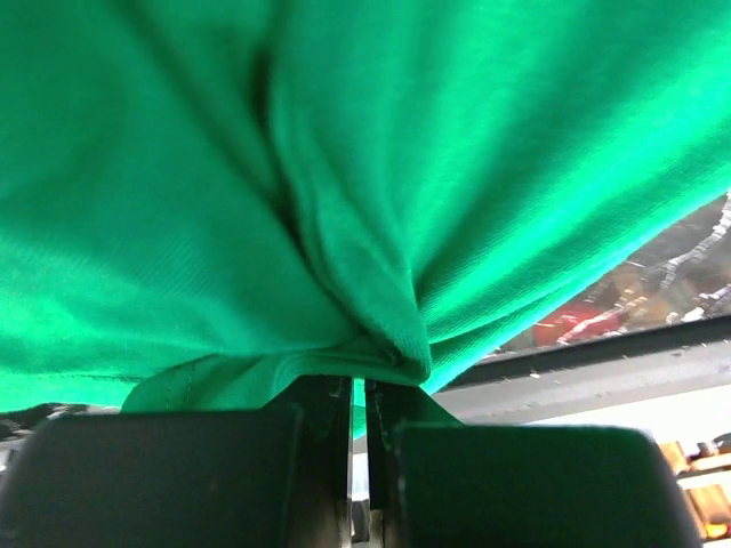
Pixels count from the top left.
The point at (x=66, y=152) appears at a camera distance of 8.4cm.
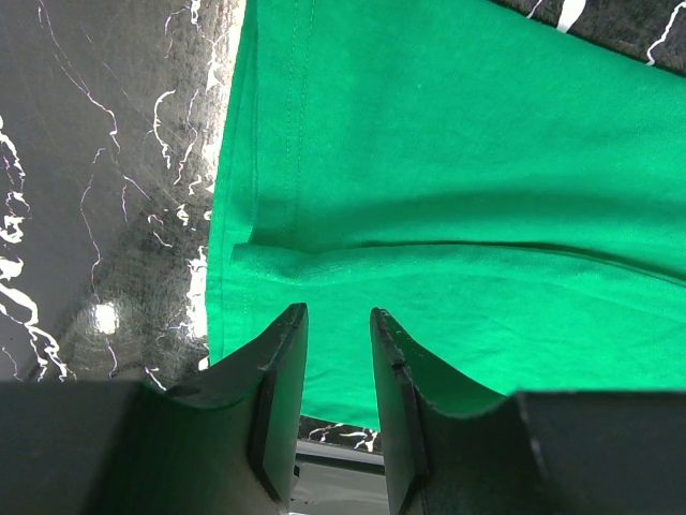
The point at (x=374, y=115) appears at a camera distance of 18.6cm.
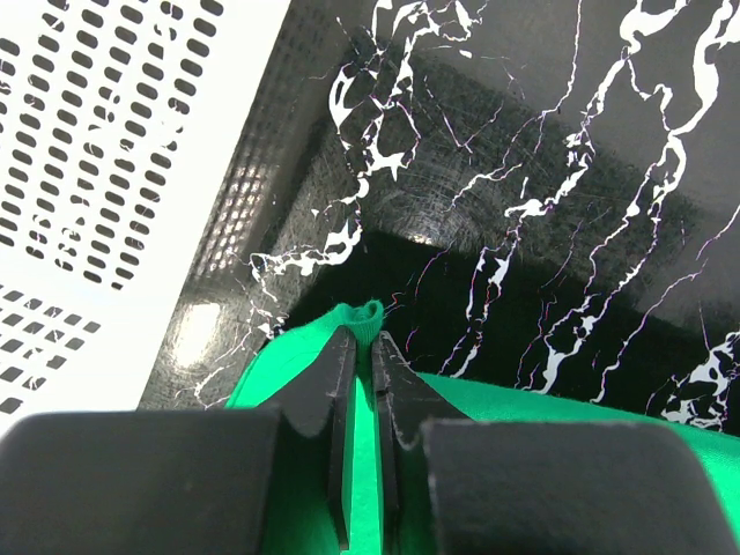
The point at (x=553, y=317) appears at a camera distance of 26.7cm.
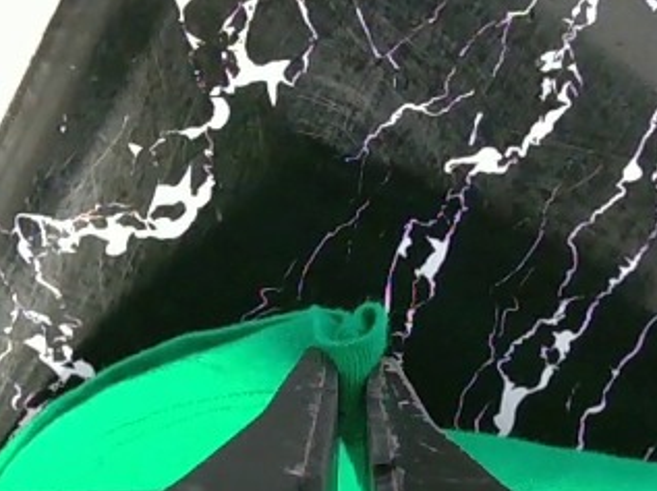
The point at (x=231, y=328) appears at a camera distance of 28.3cm.
